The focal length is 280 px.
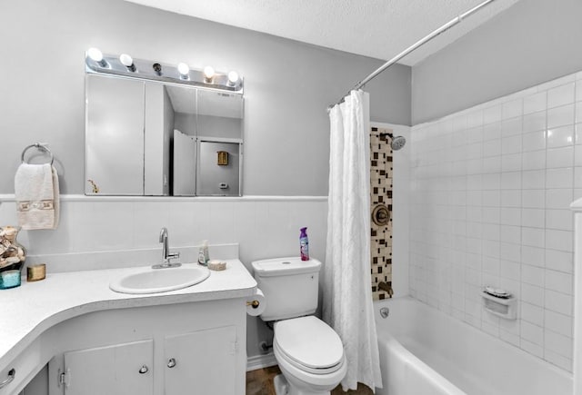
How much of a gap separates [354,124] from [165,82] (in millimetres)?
1205

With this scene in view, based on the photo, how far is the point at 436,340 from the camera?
210cm

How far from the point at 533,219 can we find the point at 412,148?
42.7 inches

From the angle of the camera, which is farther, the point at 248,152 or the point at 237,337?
the point at 248,152

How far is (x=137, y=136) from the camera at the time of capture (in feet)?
5.49

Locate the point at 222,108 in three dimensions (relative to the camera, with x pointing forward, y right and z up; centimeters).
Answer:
(188, -46, 60)

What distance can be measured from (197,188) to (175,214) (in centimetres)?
21

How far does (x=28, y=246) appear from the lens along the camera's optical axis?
1.51 metres

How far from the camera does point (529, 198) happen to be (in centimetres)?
160

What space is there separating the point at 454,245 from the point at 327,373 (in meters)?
1.36

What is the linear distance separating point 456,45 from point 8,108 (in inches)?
114

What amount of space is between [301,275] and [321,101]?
4.31 feet

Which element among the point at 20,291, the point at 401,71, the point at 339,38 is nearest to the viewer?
the point at 20,291

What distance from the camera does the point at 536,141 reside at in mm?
1574

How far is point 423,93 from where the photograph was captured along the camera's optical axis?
2.37 m

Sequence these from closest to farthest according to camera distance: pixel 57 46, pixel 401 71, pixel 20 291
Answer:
pixel 20 291
pixel 57 46
pixel 401 71

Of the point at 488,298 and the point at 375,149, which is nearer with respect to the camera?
the point at 488,298

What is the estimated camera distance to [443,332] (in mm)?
2059

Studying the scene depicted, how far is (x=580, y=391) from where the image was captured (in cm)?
79

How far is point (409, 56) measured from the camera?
2.30 meters

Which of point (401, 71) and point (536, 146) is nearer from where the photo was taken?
point (536, 146)

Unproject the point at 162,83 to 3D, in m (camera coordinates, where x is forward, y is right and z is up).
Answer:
(1.73, -0.80, 0.72)

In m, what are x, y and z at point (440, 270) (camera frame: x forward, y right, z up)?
(2.16, 1.16, -0.57)
